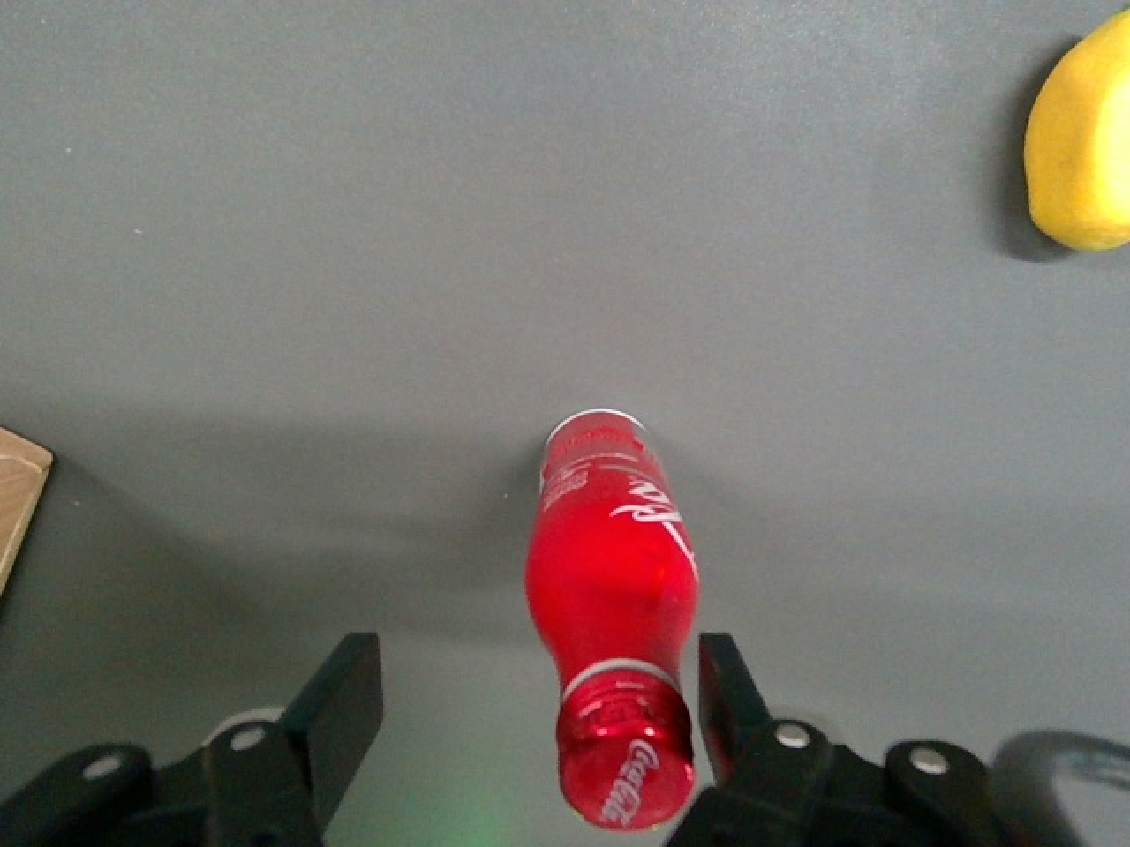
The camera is 29.3cm above the table.
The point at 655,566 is 12.5cm above the table.
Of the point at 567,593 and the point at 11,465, the point at 11,465 is lower.
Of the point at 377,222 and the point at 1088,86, the point at 1088,86 is higher.
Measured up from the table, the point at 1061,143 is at 2.5cm.
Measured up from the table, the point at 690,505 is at 0.0cm.
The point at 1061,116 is 2.3cm above the table.
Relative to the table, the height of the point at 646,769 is 17.6cm.
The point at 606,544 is 11.9cm above the table.
